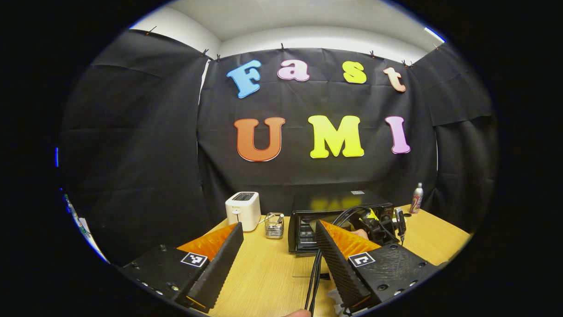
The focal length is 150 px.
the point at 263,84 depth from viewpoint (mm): 845
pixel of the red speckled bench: not found
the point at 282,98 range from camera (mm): 835
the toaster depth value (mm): 510
